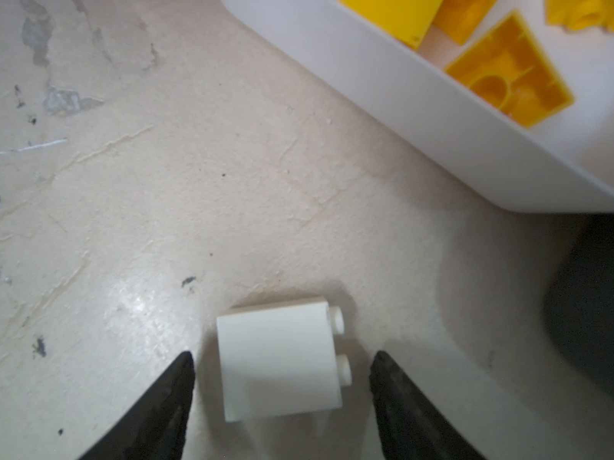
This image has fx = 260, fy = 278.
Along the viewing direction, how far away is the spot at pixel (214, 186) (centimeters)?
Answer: Approximately 10.6 centimeters
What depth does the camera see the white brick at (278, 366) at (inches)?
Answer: Approximately 3.4 inches
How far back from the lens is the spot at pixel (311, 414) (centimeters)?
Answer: Approximately 9.9 centimeters
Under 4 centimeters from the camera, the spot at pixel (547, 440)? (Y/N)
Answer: N
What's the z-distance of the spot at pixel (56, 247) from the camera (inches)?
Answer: Approximately 3.9 inches
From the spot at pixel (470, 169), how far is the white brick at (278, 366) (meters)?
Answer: Approximately 0.092 meters
